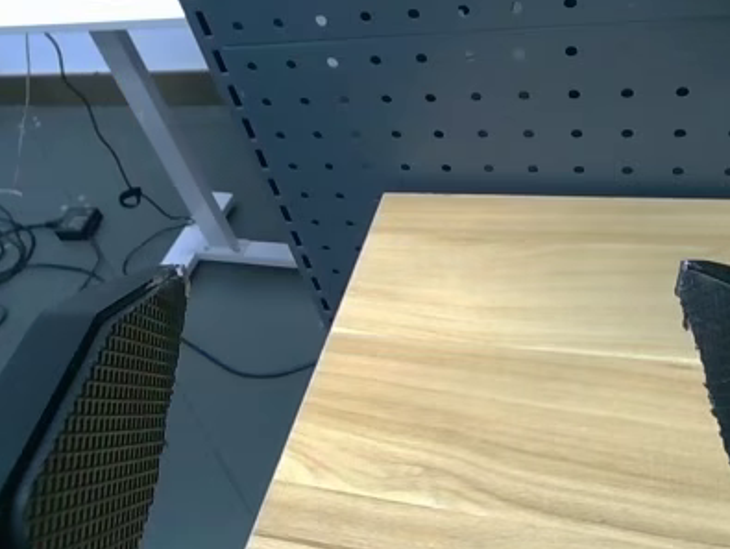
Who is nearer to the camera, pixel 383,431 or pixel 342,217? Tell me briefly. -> Pixel 383,431, it seems.
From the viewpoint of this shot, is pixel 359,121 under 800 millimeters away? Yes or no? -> yes
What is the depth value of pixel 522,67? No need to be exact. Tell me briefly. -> 333 millimeters, roughly.
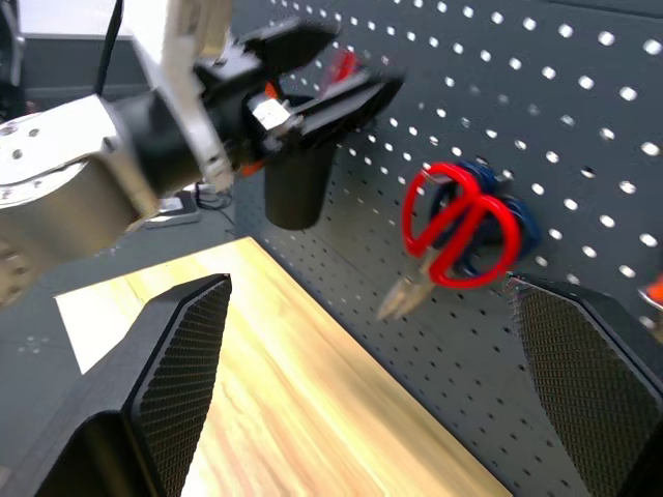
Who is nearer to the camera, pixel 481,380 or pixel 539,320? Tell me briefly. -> Pixel 539,320, it seems.
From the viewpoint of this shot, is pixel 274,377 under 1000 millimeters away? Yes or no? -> yes
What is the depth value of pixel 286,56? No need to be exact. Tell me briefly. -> 239 millimeters, roughly.
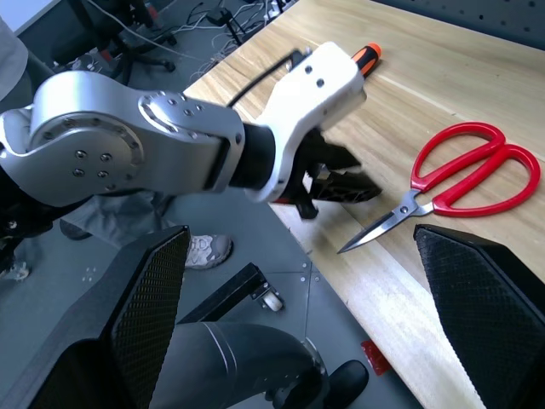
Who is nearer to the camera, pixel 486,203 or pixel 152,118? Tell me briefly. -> Pixel 152,118, it seems.
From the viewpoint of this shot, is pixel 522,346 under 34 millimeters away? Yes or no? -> no
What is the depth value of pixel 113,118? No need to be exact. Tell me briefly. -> 163 millimeters, roughly.
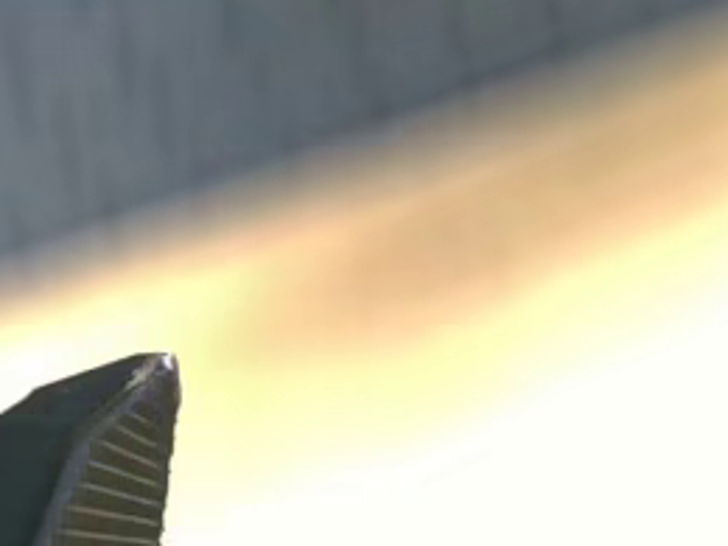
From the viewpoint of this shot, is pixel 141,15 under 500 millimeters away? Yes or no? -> yes
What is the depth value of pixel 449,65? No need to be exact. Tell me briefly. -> 265 millimeters, roughly.
